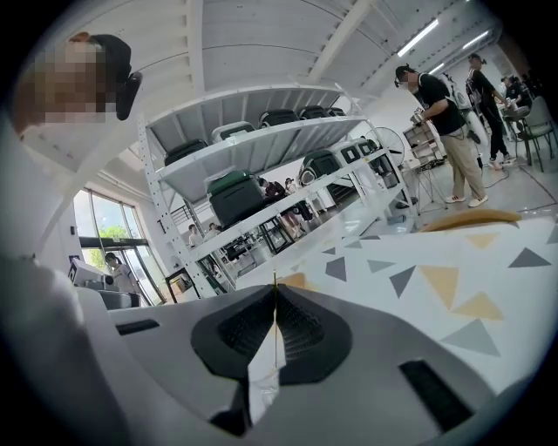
Compute the depth of the point at (190,263) in camera coordinates.
A: 0.300 m
B: 0.489 m
C: 1.307 m
D: 0.800 m
=> B
Compute the depth of the point at (207,190) in camera coordinates.
A: 0.346 m
B: 0.659 m
=> B
Compute the depth of the point at (271,147) in camera coordinates.
A: 0.951 m
B: 1.644 m
=> A
Compute the depth of the point at (255,210) in camera coordinates.
A: 0.693 m
B: 0.439 m
=> A
Compute the depth of the point at (360,172) in camera coordinates.
A: 0.214 m
B: 1.617 m
C: 0.420 m
D: 0.824 m
=> B
Compute the depth of the point at (192,205) in camera coordinates.
A: 1.028 m
B: 2.043 m
=> A
